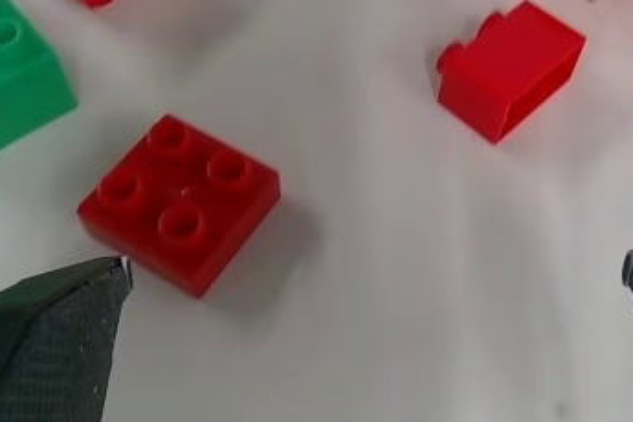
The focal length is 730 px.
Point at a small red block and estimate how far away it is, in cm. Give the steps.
Location: (523, 54)
Edges: (453, 112), (556, 21)
Span in the image = √((556 − 453)² + (112 − 21)²) = 137 px
True span ≈ 3.7 cm
Distance from the camera = focal length × true span ÷ span in the image = 730 × 3.7 ÷ 137 = 19.7 cm
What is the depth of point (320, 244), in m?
0.17
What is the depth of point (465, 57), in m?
0.19
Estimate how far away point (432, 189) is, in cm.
18.4
